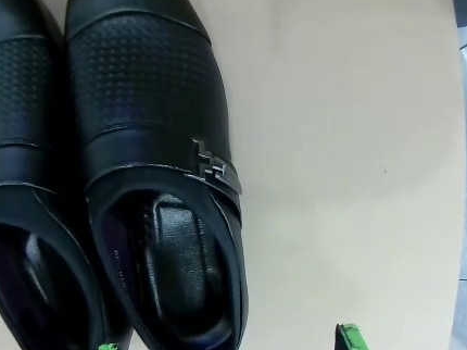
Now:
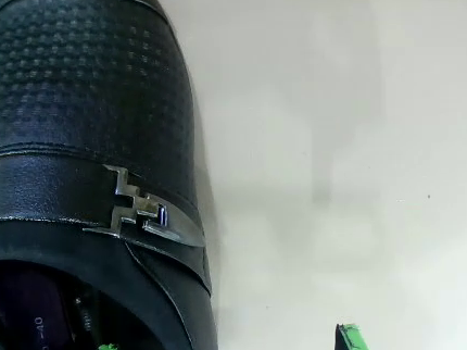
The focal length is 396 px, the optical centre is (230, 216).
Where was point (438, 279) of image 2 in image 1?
[394, 234]
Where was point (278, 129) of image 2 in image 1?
[281, 122]
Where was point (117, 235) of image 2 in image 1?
[203, 179]
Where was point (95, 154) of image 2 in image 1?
[181, 131]
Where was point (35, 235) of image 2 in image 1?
[154, 176]
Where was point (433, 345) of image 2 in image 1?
[393, 286]
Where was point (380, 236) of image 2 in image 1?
[351, 199]
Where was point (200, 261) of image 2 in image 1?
[239, 204]
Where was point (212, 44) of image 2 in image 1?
[237, 59]
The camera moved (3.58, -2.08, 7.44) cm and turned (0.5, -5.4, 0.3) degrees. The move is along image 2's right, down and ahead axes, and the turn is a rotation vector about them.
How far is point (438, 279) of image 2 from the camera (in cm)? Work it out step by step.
Match in image 1: (394, 234)
Lens distortion: too large to triangulate
Depth by eye: about 20.5 cm
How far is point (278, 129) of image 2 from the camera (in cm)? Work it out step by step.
Match in image 1: (281, 122)
Lens distortion: small
Without the rotation = (281, 122) rotated by (-0.5, 5.4, -0.3) degrees = (319, 124)
Shift in x = 319 - 278 = 41 px
Pixels from centre = 319 - 230 = 89 px
Depth = (focal length * move right - pixels from centre * move ahead) / shift = (396 * 3.58 - 89 * 7.44) / 41 = (1417.68 - 662.16) / 41 = 755.52 / 41 = 18.4 cm
